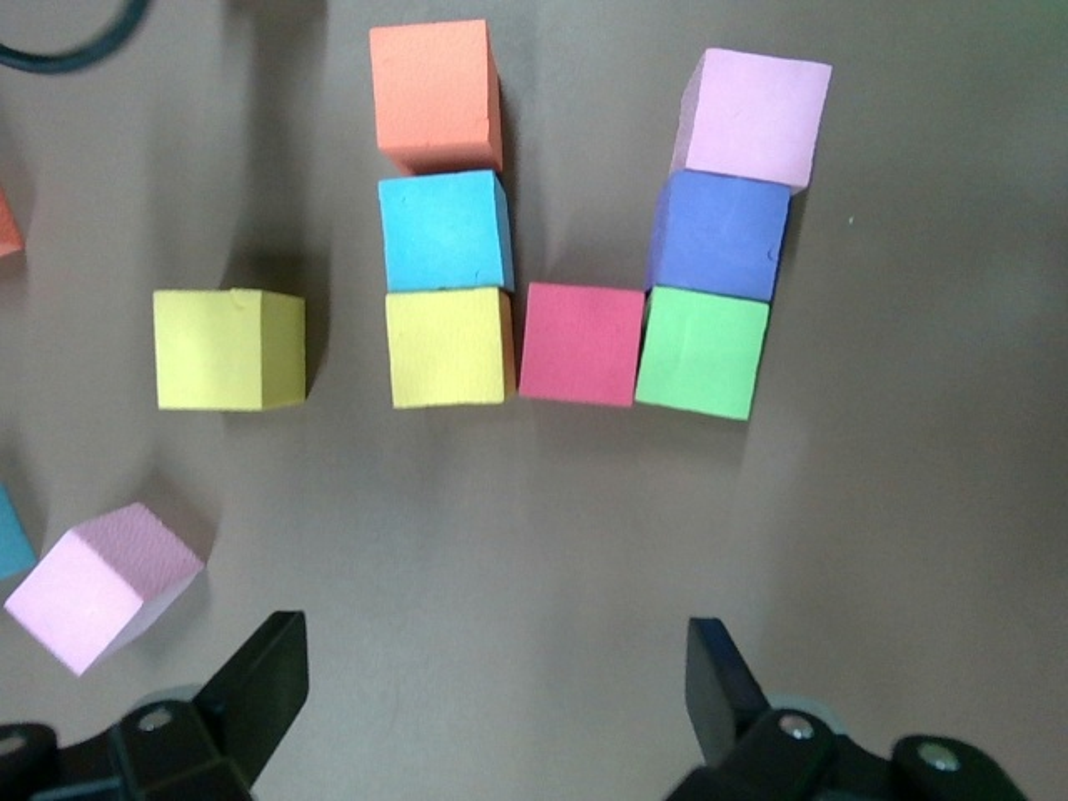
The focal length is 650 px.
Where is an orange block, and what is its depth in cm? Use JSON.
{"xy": [436, 70], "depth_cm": 32.2}
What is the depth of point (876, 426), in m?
0.387
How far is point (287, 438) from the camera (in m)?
0.410
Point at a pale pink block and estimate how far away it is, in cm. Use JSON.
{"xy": [751, 115], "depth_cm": 31.8}
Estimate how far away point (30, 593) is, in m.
0.366
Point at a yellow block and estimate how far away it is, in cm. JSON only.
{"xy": [227, 342], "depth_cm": 34.5}
